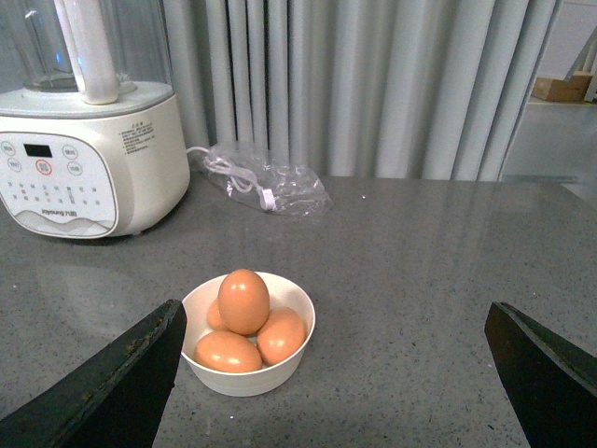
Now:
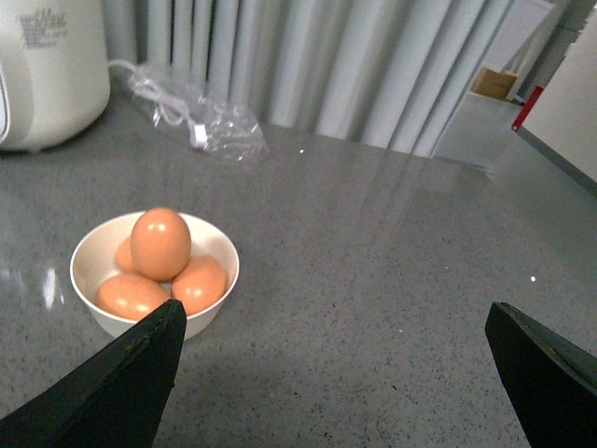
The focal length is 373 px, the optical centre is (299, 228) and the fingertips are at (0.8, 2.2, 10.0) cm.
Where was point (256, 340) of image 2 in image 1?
[339, 384]
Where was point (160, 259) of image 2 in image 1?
[244, 315]
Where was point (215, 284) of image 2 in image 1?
[295, 333]
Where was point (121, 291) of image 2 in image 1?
[214, 347]
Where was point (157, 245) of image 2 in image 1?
[240, 302]
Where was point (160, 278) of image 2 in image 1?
[246, 332]
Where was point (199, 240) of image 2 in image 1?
[276, 294]
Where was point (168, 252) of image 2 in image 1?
[250, 308]
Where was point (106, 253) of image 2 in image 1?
[199, 314]
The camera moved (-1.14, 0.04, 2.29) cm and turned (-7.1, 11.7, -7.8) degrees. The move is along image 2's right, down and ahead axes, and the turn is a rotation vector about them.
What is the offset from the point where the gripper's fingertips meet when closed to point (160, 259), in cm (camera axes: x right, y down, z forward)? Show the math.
Same point in image 1: (244, 315)
Lens distortion: small
Corrected for the turn = (244, 315) rotated by (7.1, -11.7, 7.8) degrees = (156, 257)
Disparity in x = 156 - 160 = -4 px, too small to triangulate
Depth by eye ≈ 26.2 cm
Right of the camera = (x - centre x) × depth / focal length = (160 - 299) × 26.2 / 373 = -9.8 cm
Down from the camera = (y - centre y) × depth / focal length = (259 - 228) × 26.2 / 373 = 2.2 cm
Offset = (right, down, depth) - fingertips = (-9.8, 2.2, 26.2) - (0.8, 2.2, 10.0) = (-10.6, 0.0, 16.2) cm
Is that point where the fingertips would close? no
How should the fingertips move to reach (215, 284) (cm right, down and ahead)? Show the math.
Same point in image 1: (295, 333)
Lens distortion: small
Corrected for the turn = (295, 333) rotated by (7.1, -11.7, 7.8) degrees = (208, 280)
Disparity in x = 208 - 215 = -7 px, too small to triangulate
Depth by eye ≈ 28.1 cm
Right of the camera = (x - centre x) × depth / focal length = (215 - 299) × 28.1 / 373 = -6.3 cm
Down from the camera = (y - centre y) × depth / focal length = (284 - 228) × 28.1 / 373 = 4.2 cm
Offset = (right, down, depth) - fingertips = (-6.3, 4.2, 28.1) - (0.8, 2.2, 10.0) = (-7.1, 2.0, 18.1) cm
Is that point where the fingertips would close? no
